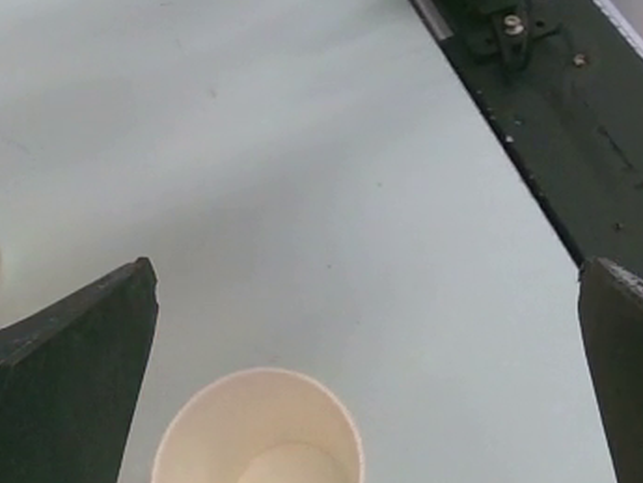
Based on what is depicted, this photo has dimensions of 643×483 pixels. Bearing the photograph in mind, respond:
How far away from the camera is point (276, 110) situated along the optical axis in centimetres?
50.6

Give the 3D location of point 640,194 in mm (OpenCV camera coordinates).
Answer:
(198, -29, 438)

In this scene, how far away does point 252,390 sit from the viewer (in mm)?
336

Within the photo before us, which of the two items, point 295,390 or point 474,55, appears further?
point 474,55

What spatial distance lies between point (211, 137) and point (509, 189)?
0.668ft

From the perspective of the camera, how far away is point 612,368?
0.13 m

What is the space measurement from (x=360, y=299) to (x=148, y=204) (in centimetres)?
15.6

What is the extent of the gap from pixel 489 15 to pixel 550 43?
4.8 centimetres

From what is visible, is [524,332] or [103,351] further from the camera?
[524,332]

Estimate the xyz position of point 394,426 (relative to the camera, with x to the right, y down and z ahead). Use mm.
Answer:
(40, 99, 395)

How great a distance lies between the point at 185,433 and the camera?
1.067 ft

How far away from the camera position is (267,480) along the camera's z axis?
1.262 feet

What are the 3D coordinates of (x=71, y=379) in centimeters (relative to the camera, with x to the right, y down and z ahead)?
(-3.8, 2.1, 11.4)

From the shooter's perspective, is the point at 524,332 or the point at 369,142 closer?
the point at 524,332

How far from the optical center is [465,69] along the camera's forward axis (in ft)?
1.65

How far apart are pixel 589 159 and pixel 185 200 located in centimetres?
26.3

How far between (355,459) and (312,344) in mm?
116

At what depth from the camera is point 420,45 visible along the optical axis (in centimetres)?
52.0

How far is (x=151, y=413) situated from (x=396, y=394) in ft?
0.44

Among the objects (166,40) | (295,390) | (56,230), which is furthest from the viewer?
(166,40)

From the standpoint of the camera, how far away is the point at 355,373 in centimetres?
41.1

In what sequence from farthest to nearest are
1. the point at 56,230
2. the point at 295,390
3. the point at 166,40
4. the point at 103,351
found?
the point at 166,40 → the point at 56,230 → the point at 295,390 → the point at 103,351

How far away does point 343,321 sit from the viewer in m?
0.43
